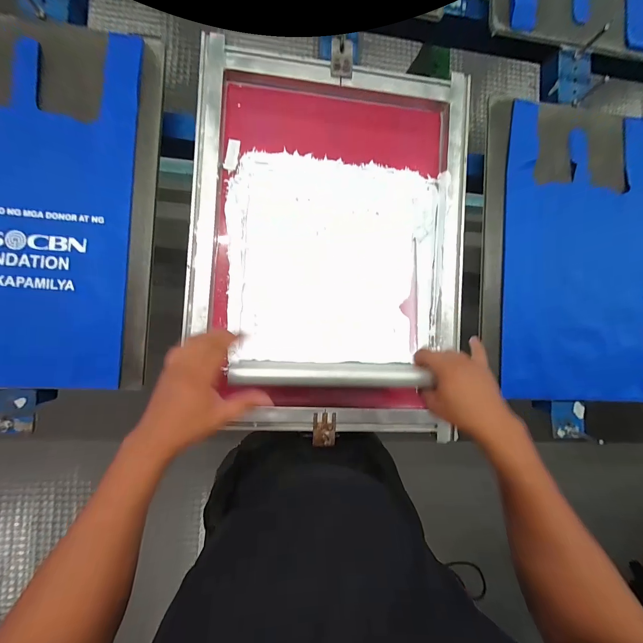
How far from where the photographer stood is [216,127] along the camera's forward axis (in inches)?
19.31

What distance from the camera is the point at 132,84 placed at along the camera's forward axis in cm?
50.4

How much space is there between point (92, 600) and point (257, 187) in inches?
22.24

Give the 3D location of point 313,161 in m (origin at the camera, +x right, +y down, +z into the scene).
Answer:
(-0.014, -0.288, 0.534)

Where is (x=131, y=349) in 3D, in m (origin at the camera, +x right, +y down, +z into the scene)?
(-0.318, 0.046, 0.497)

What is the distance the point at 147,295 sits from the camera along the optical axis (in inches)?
19.75

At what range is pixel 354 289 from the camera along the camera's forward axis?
549mm

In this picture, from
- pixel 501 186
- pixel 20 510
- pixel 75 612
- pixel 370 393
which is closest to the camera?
pixel 75 612

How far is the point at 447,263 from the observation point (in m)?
0.538

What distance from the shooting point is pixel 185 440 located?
1.045ft

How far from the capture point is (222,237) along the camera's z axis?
51.3 centimetres

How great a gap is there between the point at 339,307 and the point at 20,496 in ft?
5.242

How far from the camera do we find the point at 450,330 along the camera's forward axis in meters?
0.537

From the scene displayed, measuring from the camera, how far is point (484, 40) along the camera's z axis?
0.655m

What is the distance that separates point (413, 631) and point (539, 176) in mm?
752

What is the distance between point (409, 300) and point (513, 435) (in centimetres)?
27.9

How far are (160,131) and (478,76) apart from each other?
162.5 cm

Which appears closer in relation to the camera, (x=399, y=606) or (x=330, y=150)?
(x=399, y=606)

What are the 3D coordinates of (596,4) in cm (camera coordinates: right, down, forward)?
(55.0, -63.4, 59.3)

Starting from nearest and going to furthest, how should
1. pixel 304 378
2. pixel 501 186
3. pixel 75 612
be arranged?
pixel 75 612 → pixel 304 378 → pixel 501 186

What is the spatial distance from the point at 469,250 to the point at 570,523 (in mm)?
456

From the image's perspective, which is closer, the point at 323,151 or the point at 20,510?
the point at 323,151

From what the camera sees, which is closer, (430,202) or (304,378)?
(304,378)
